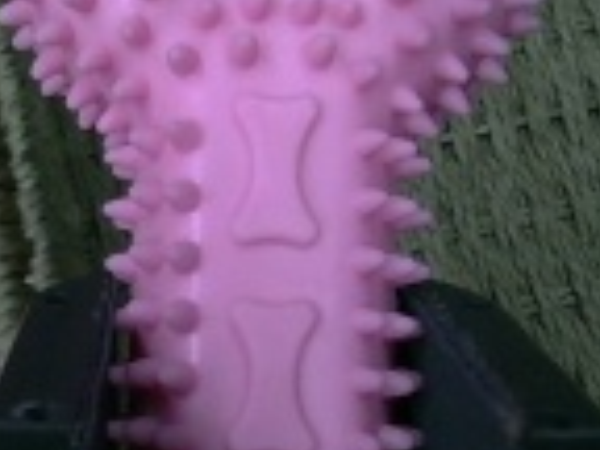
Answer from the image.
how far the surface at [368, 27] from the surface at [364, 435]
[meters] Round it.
0.03 meters
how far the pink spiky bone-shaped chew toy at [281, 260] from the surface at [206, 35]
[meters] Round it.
0.02 meters
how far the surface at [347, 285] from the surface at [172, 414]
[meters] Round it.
0.02 meters
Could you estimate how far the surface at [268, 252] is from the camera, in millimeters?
77 millimeters
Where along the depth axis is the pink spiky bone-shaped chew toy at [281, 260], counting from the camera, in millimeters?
77 millimeters
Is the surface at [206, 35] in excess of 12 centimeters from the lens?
nope
